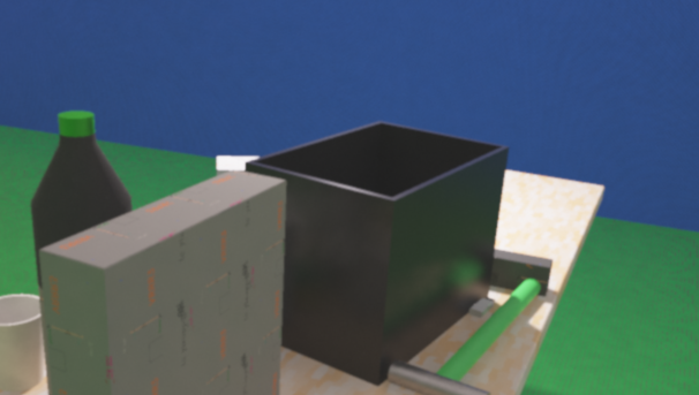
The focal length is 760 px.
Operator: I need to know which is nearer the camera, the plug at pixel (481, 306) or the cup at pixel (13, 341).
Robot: cup
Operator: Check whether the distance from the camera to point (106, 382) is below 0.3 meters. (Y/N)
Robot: N
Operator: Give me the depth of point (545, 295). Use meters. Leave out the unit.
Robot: 1.092
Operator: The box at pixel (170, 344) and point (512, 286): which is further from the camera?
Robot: point (512, 286)
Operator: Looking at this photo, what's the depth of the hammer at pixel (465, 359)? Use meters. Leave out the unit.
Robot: 0.864
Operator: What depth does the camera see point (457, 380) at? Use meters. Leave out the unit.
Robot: 0.838
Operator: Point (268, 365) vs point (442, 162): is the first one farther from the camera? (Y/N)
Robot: N
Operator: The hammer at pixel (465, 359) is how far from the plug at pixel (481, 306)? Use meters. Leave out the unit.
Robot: 0.173
